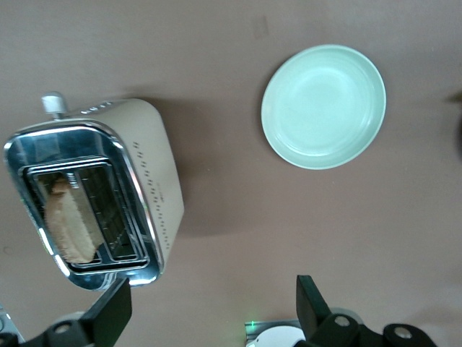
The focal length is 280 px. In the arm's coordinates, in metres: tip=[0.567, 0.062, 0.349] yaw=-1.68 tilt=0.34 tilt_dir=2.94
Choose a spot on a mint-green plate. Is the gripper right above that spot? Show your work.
Mint-green plate: at (323, 106)
Where the gripper would land: (233, 126)
Offset right in the image ≈ 0.151 m
Offset up in the image ≈ 0.035 m
Image right, in the arm's axes = (cos(yaw), sin(yaw)) = (cos(-1.68), sin(-1.68)) = (-0.109, -0.994)
Image up, in the arm's axes = (-sin(yaw), cos(yaw)) = (0.994, -0.109)
Move = offset right × image right + offset up × image up = 0.151 × (-0.109, -0.994) + 0.035 × (0.994, -0.109) = (0.018, -0.154) m
New position = tip + move = (0.567, 0.062) + (0.018, -0.154) = (0.585, -0.092) m
Length of the move = √(0.018² + (-0.154)²) = 0.155 m
Lined up (within 0.02 m)? 0.155 ≥ 0.02, so no
